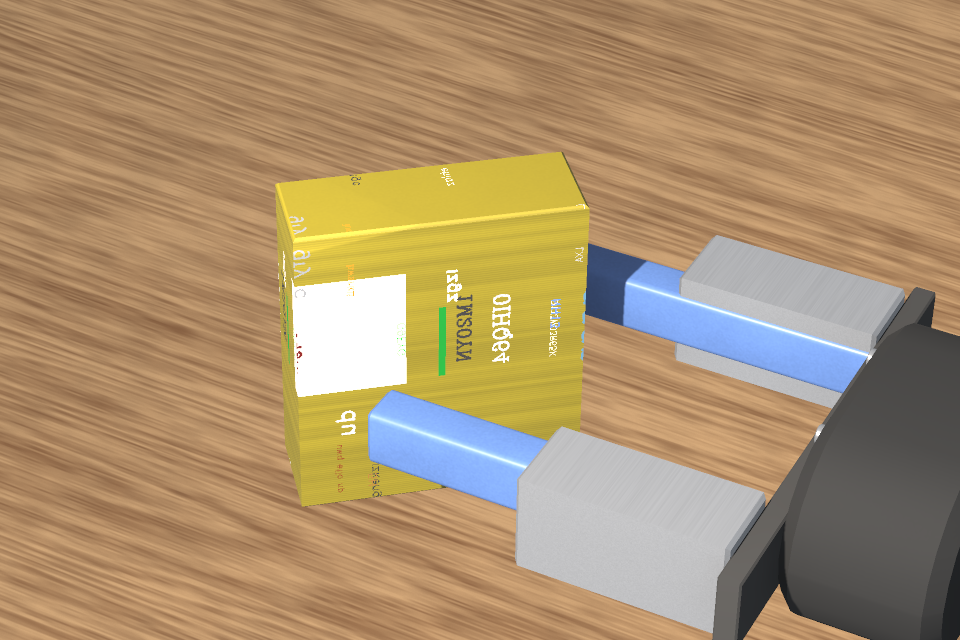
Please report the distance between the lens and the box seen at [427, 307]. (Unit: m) 0.67
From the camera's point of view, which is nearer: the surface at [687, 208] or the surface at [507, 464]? surface at [507, 464]
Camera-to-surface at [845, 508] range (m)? 0.61
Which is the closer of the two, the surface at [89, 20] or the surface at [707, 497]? surface at [707, 497]
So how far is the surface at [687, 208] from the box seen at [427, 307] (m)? 1.53
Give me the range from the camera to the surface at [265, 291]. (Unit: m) 2.15
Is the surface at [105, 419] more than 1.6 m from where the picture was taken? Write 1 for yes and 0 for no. 1
